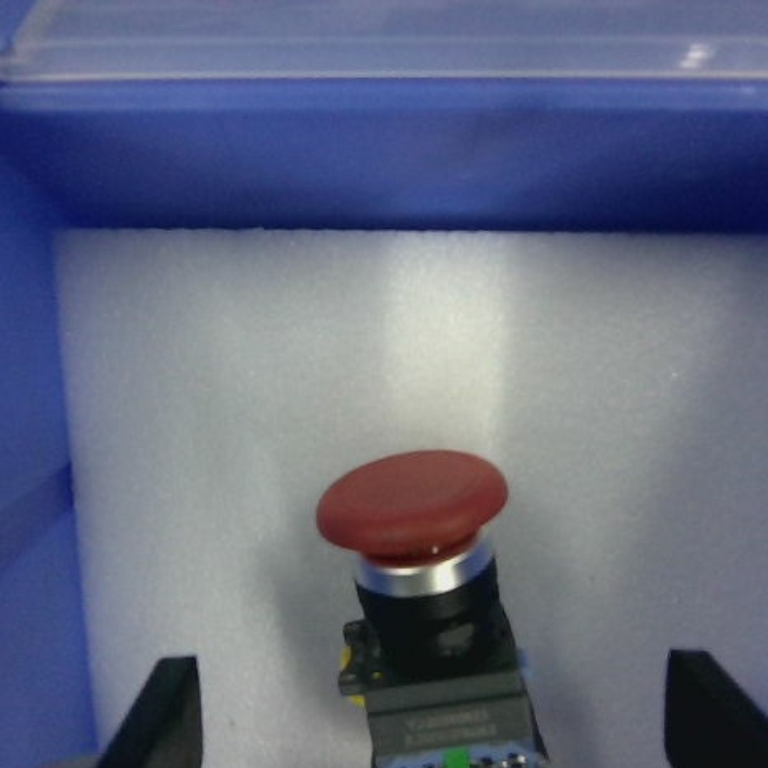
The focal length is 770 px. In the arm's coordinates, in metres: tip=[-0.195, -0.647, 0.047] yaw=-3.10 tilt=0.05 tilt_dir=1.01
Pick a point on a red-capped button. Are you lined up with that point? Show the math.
Red-capped button: pixel (414, 506)
Spot straight below the gripper: (428, 671)
Error right in the image ~ -0.003 m
Error up in the image ~ 0.035 m
Image right, in the arm's axes = (cos(yaw), sin(yaw)) = (cos(-3.10), sin(-3.10)) = (-0.999, -0.042)
Image up, in the arm's axes = (-sin(yaw), cos(yaw)) = (0.042, -0.999)
Move = error right * image right + error up * image up = -0.003 * (-0.999, -0.042) + 0.035 * (0.042, -0.999) = (0.004, -0.035) m
New position = tip + move = (-0.195, -0.647) + (0.004, -0.035) = (-0.191, -0.682) m
Length of the move = sqrt(0.004**2 + (-0.035)**2) = 0.035 m
Lined up (within 0.02 m)? 0.035 >= 0.02, so no
